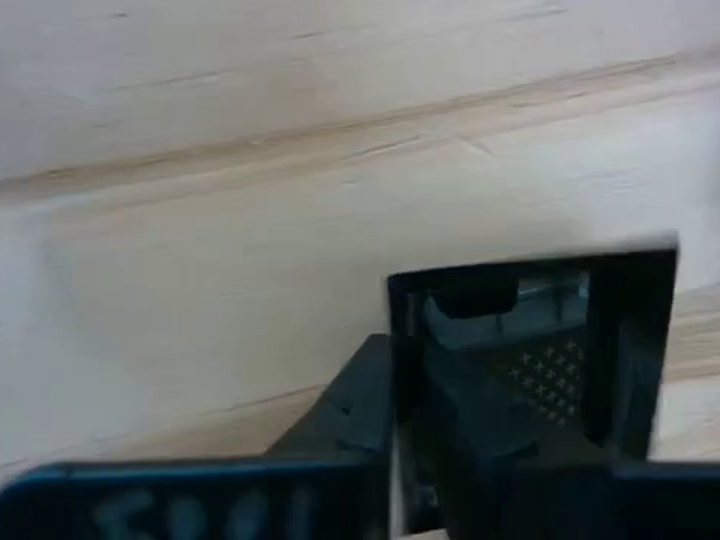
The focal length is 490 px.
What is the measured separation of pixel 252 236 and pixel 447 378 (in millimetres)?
47

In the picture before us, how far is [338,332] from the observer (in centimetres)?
10.8

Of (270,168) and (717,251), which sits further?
(717,251)

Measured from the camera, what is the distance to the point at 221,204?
96mm

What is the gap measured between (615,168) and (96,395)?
12.3 cm

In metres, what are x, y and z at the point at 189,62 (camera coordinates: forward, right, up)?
(0.087, -0.031, 0.037)

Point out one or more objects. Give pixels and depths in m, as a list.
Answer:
- square black plate (635, 374): 0.116 m

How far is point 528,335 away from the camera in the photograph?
10.9 cm

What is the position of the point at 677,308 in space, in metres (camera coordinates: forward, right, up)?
(0.121, 0.081, -0.010)

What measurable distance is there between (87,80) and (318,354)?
6.9 cm

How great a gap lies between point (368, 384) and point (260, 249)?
0.04 metres

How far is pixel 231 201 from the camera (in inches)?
3.78

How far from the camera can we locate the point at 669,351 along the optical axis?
4.92 inches

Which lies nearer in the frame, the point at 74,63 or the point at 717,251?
the point at 74,63

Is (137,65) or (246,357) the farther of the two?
(246,357)

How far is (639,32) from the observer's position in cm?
9.9

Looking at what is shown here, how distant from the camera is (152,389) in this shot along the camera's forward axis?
4.14 inches

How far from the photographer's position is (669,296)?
11.9cm
